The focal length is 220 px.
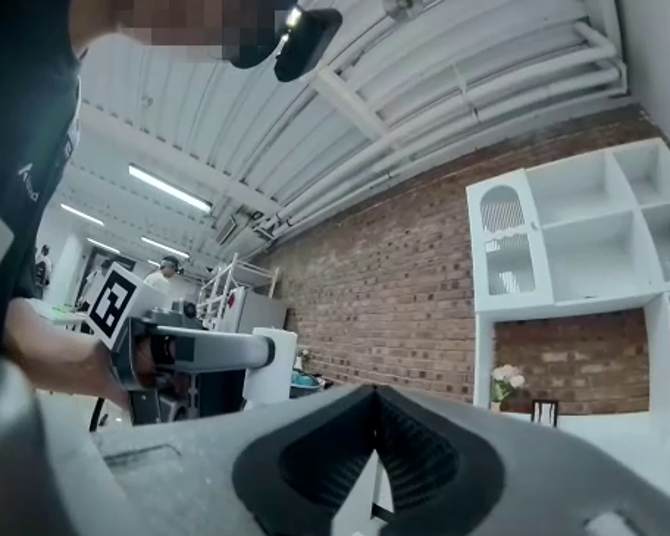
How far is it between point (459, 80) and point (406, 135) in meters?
0.545

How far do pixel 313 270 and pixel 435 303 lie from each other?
5.131 feet

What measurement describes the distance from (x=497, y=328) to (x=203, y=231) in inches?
210.48

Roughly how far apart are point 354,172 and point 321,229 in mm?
918

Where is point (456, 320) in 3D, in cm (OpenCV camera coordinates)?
(69.5, 31.2, 113.8)

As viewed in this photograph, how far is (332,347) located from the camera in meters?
1.886

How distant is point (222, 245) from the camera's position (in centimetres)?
459.9

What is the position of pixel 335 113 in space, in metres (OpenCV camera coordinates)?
(-0.039, -1.428, 1.834)

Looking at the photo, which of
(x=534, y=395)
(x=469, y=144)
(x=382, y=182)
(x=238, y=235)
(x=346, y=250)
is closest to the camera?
(x=534, y=395)

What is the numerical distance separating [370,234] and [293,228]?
4.383 feet

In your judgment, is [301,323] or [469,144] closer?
[469,144]

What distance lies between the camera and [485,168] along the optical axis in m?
1.297

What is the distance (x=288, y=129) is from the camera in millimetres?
2110

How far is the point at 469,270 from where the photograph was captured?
1.171 m

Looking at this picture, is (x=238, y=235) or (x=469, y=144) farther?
(x=238, y=235)

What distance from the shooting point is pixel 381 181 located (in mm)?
1949

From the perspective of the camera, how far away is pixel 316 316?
2218 mm

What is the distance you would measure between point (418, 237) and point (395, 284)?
1.303ft

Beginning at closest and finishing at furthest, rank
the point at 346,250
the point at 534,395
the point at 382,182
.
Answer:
1. the point at 534,395
2. the point at 382,182
3. the point at 346,250

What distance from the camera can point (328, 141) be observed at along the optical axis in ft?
7.063

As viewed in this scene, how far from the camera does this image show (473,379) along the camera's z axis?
94.0 centimetres

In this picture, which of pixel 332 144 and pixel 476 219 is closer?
pixel 476 219

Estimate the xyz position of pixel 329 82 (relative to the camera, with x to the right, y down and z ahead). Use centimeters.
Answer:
(-9.1, -136.8, 138.3)
